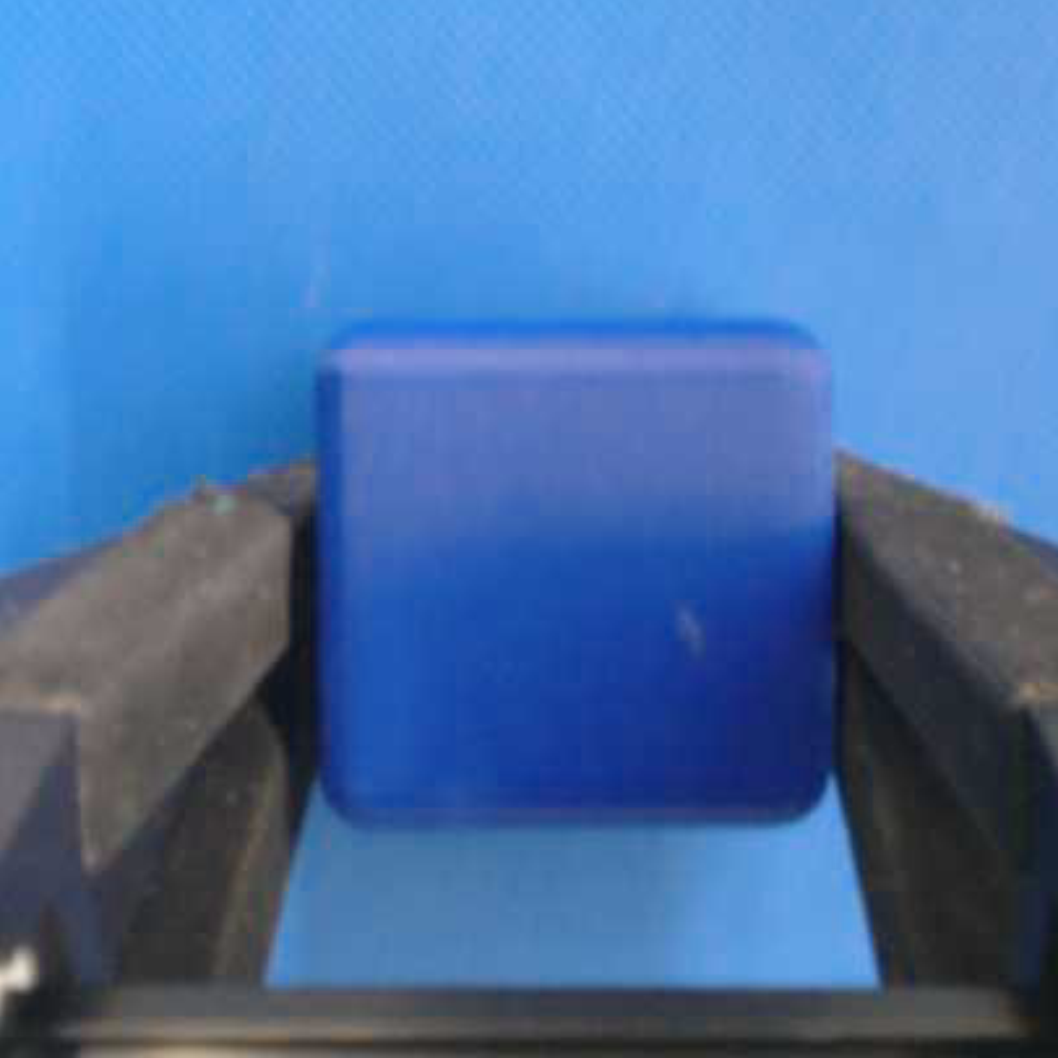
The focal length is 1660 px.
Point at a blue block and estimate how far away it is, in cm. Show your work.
Position in the image: (577, 522)
Endpoints: (322, 574), (832, 571)
Size in pixels = sqrt((832 - 322)**2 + (574 - 571)**2) = 510 px
Actual size ~ 4.1 cm
Depth = focal length * actual size / size in pixels = 1660 * 4.1 / 510 = 13.3 cm
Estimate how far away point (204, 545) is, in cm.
12.8
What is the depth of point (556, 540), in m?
0.131
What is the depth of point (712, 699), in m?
0.132
